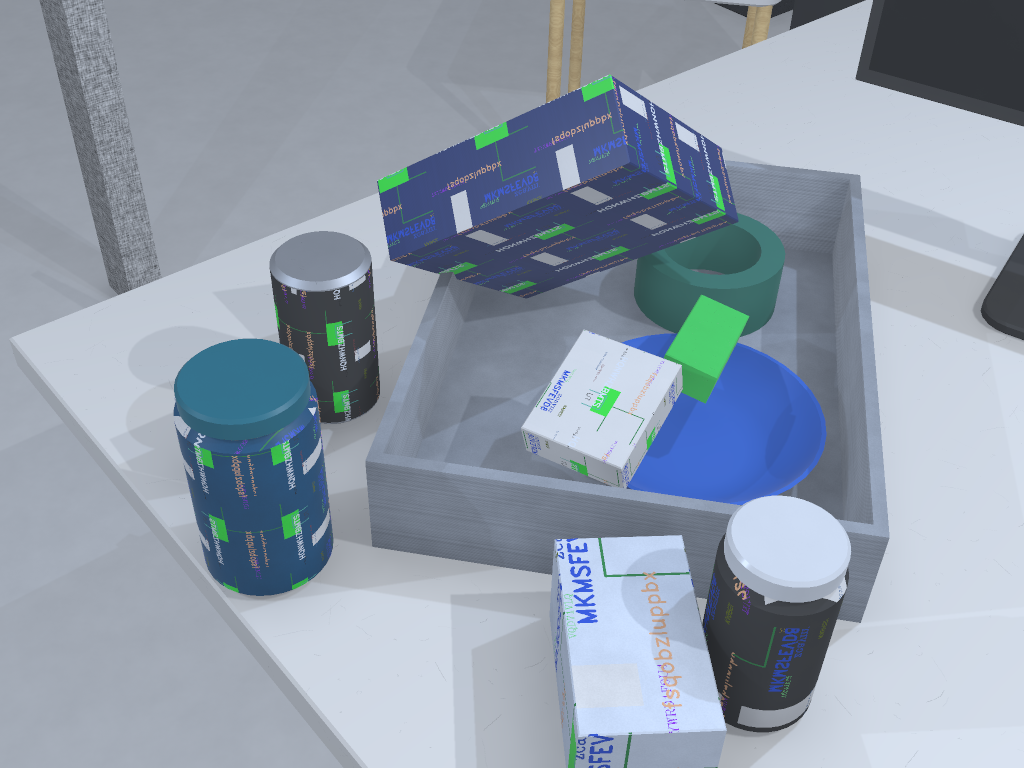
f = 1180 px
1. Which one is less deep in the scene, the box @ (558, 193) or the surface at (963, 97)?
The box @ (558, 193)
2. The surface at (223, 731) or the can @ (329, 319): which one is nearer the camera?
The can @ (329, 319)
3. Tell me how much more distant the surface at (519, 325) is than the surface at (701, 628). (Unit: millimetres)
Roughly 298 millimeters
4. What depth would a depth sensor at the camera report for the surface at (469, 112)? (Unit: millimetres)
Roughly 2709 millimeters
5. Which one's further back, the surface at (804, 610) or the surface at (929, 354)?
The surface at (929, 354)
